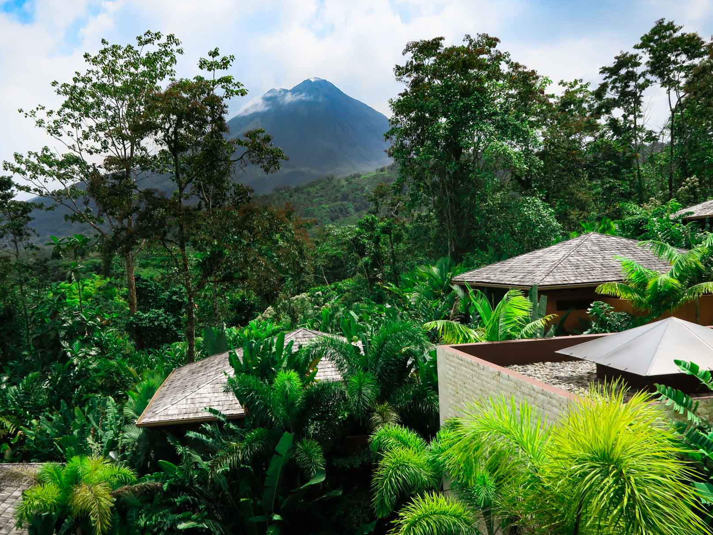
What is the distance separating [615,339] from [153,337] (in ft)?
72.7

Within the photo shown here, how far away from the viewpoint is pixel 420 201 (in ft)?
92.8

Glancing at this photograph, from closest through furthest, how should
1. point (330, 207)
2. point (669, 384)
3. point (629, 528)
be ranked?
point (629, 528) < point (669, 384) < point (330, 207)

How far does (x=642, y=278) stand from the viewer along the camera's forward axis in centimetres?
1186

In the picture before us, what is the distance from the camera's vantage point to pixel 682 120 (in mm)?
31241

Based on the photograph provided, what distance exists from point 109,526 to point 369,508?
4.49 metres

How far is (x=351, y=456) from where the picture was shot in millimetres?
9195

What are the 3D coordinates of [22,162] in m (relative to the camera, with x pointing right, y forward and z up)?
(-16.66, 24.38, 5.21)

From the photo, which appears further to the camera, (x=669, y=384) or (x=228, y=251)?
(x=228, y=251)

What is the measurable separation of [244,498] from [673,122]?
112 ft

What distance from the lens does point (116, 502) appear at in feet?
31.7

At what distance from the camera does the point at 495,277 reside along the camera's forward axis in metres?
17.1

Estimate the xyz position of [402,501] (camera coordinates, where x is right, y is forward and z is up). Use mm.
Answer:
(815, 9039, -4182)

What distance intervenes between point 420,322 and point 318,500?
305 inches

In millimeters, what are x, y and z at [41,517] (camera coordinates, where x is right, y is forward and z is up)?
(-5301, 8263, -4204)

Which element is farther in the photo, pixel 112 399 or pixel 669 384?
pixel 112 399

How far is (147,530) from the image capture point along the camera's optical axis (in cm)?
898

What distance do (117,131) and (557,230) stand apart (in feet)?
72.3

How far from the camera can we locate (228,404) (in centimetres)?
1068

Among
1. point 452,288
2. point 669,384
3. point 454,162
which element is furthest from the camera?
point 454,162

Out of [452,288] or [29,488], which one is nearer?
[29,488]

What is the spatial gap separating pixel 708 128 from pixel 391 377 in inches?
1228

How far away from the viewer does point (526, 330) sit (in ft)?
34.9
